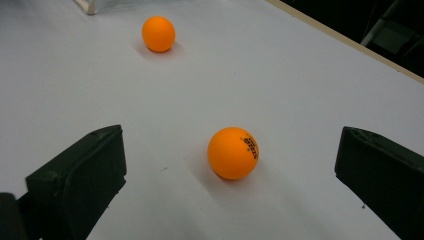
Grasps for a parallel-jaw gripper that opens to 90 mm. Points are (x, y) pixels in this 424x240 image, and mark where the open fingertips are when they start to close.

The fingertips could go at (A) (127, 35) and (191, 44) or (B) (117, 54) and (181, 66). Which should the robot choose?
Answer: A

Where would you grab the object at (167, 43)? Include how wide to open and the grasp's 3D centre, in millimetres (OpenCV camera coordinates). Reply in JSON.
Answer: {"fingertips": [[132, 52], [183, 36]], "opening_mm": 73, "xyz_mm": [-63, -93, 265]}

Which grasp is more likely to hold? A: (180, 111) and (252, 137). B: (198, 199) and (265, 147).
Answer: B

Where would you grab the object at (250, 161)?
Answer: [[194, 145], [262, 179]]

